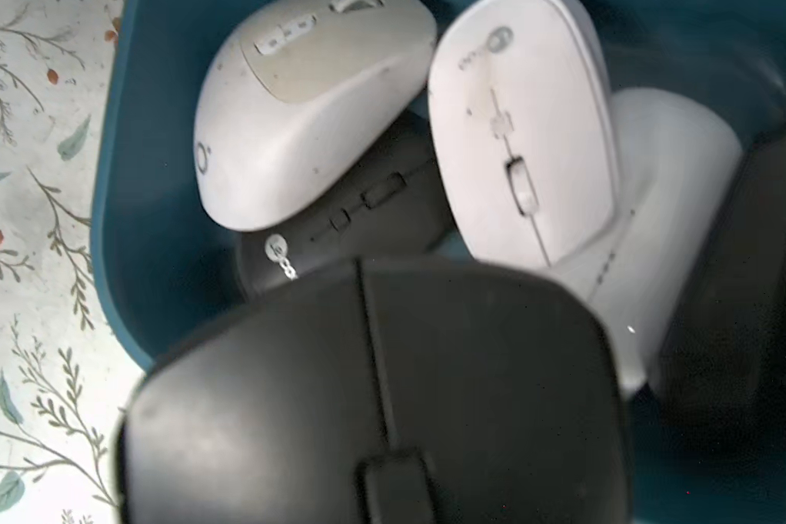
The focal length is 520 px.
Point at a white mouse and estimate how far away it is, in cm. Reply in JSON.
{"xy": [318, 71], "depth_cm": 17.2}
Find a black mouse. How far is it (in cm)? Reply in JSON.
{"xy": [384, 208], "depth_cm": 19.5}
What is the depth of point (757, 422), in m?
0.14
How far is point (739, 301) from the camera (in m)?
0.14
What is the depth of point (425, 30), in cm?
18.3
